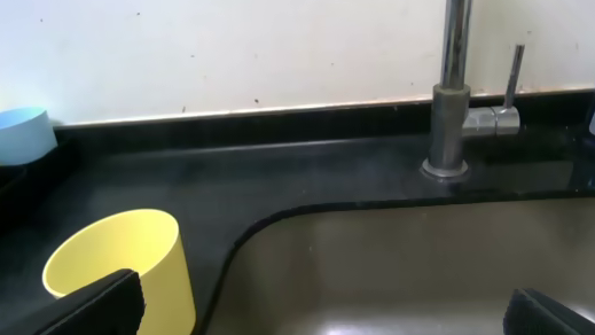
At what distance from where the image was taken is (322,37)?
1.473 ft

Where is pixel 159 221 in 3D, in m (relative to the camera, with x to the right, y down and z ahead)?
(-0.093, 0.037, 0.263)

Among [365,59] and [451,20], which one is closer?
[451,20]

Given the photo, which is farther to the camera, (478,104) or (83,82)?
(83,82)

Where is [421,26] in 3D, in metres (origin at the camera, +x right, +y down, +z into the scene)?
(0.147, -0.166, 0.434)

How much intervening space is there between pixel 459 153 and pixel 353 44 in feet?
0.590

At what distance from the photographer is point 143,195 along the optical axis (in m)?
0.444

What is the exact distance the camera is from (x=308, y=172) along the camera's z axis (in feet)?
1.460

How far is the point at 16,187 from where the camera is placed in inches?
16.95

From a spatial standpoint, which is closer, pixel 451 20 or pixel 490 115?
pixel 451 20

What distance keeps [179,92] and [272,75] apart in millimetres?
124

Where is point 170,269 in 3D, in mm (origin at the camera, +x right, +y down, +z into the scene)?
(-76, 61, 233)

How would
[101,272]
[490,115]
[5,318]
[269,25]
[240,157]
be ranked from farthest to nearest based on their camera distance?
[240,157] → [269,25] → [490,115] → [5,318] → [101,272]

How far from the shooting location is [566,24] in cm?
42.5

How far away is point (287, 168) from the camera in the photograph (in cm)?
45.8

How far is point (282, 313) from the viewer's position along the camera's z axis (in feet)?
1.405

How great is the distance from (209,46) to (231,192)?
18.1cm

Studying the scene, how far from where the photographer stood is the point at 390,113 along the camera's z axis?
474 mm

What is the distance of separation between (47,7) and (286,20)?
0.278 metres

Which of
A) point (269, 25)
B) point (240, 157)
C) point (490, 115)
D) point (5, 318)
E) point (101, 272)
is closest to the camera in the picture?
point (101, 272)

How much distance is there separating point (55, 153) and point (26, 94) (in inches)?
3.79

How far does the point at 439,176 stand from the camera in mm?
401

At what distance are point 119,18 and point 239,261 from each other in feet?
1.054
